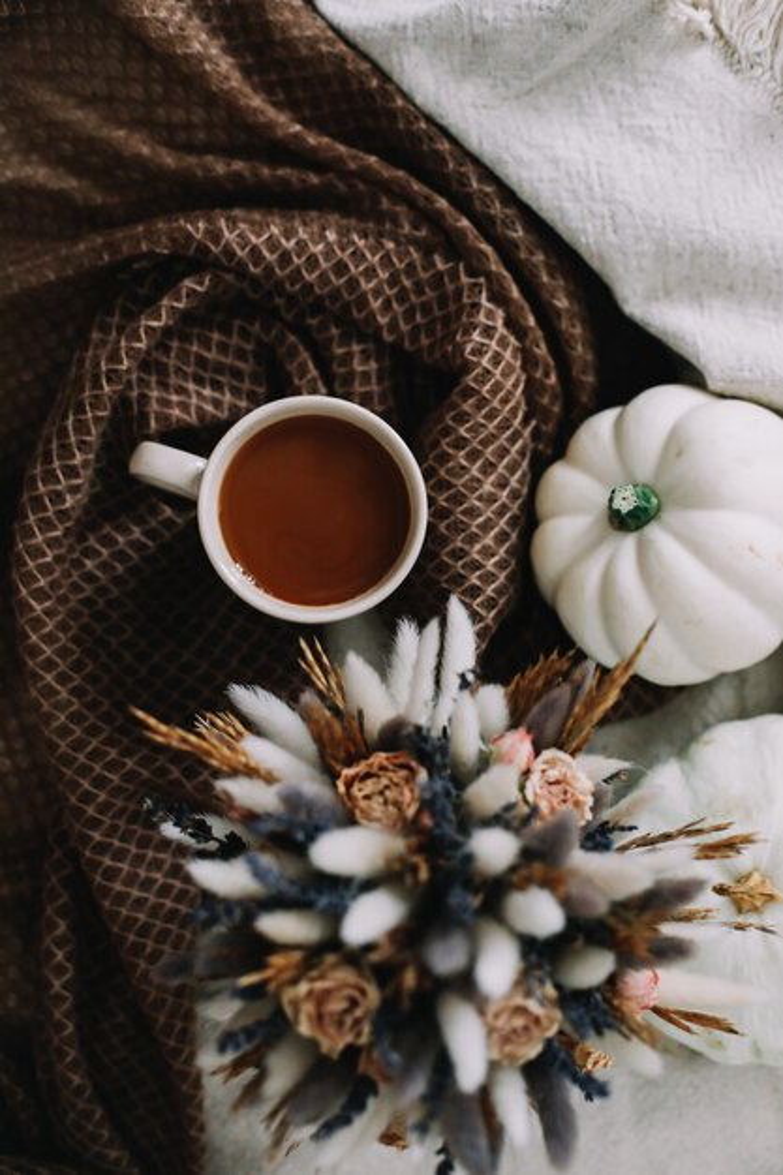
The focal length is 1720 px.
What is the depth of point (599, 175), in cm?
76.0
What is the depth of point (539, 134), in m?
0.762
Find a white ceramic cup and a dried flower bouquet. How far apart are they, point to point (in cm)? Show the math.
White ceramic cup: at (216, 464), depth: about 71.5 cm
Dried flower bouquet: at (432, 903), depth: about 55.4 cm
Gap in the image plane: about 17.6 cm
Depth gap = 71.5 - 55.4 = 16.1 cm
Straight-line distance = sqrt(gap in the image plane^2 + depth gap^2) = sqrt(17.6^2 + 16.1^2) = 23.9 cm
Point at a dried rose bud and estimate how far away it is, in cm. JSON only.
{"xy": [333, 1005], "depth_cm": 53.1}
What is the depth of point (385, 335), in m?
0.767
